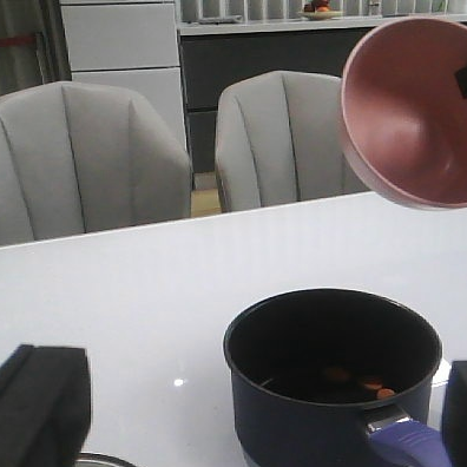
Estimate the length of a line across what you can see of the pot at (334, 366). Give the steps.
Real span ≈ 15.0 cm
Opposite edges: (238, 436), (428, 400)
Apparent span = √((428 - 238)² + (436 - 400)²) = 193 px
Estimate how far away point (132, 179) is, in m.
1.336
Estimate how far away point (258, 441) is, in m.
0.433
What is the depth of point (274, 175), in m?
1.435
